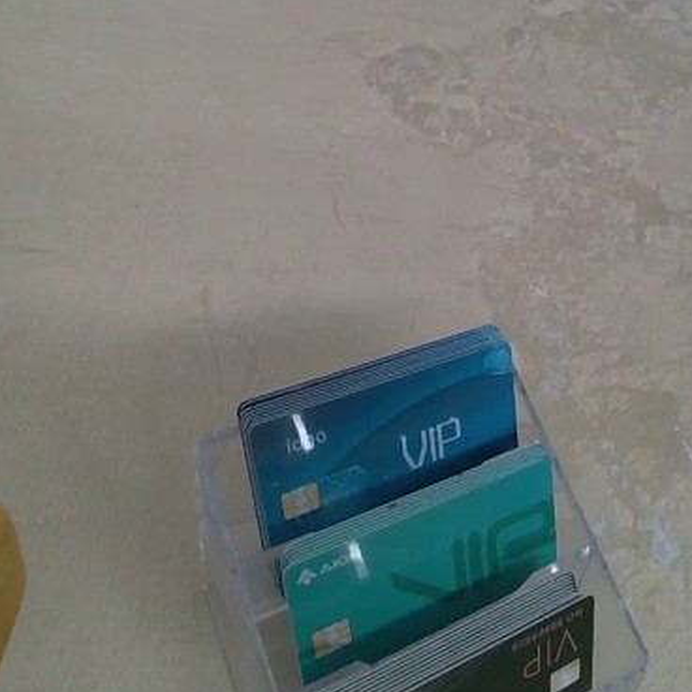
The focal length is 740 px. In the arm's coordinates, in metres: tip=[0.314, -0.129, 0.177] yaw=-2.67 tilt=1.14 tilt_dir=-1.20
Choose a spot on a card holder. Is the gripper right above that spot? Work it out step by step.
Card holder: pixel (249, 608)
Going straight down, the gripper lands at: (264, 679)
Gap right in the image ≈ -0.007 m
Gap up in the image ≈ 0.015 m
Image right, in the arm's axes = (cos(yaw), sin(yaw)) = (cos(-2.67), sin(-2.67)) = (-0.891, -0.454)
Image up, in the arm's axes = (-sin(yaw), cos(yaw)) = (0.454, -0.891)
Move = gap right · image right + gap up · image up = -0.007 · (-0.891, -0.454) + 0.015 · (0.454, -0.891) = (0.013, -0.010) m
Goal = tip + move = (0.314, -0.129) + (0.013, -0.010) = (0.327, -0.139) m
Length of the move = √(0.013² + (-0.010)²) = 0.016 m
Lined up (within 0.02 m)? 0.016 < 0.02, so yes
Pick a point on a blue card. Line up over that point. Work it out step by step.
Blue card: pixel (341, 444)
Going straight down, the gripper lands at: (264, 679)
Gap right in the image ≈ 0.013 m
Gap up in the image ≈ 0.057 m
Image right, in the arm's axes = (cos(yaw), sin(yaw)) = (cos(-2.67), sin(-2.67)) = (-0.891, -0.454)
Image up, in the arm's axes = (-sin(yaw), cos(yaw)) = (0.454, -0.891)
Move = gap right · image right + gap up · image up = 0.013 · (-0.891, -0.454) + 0.057 · (0.454, -0.891) = (0.014, -0.057) m
Goal = tip + move = (0.314, -0.129) + (0.014, -0.057) = (0.328, -0.186) m
Length of the move = √(0.014² + (-0.057)²) = 0.059 m
Lined up already (within 0.02 m)? 0.059 ≥ 0.02, so no
